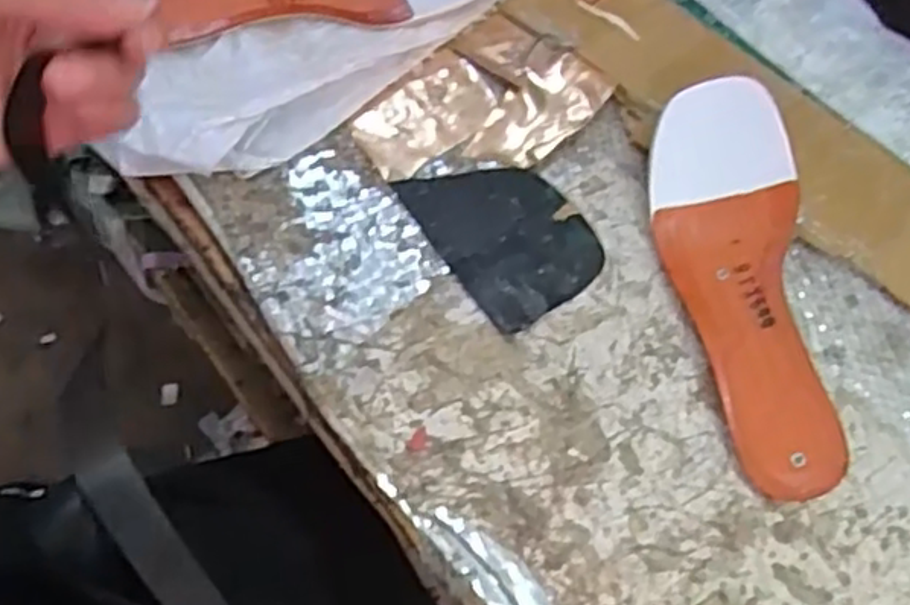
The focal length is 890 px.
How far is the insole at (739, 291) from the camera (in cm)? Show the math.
Endpoints: (704, 80), (782, 500)
True size ≈ 22.1 cm
Size in the image = √((782 − 704)² + (500 − 80)²) = 427 px
Depth = focal length × true size / size in the image = 890 × 22.1 / 427 = 46.1 cm
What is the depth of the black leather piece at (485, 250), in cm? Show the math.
Endpoints: (399, 181), (518, 333)
True size ≈ 10.6 cm
Size in the image = √((518 − 399)² + (333 − 181)²) = 193 px
Depth = focal length × true size / size in the image = 890 × 10.6 / 193 = 48.9 cm
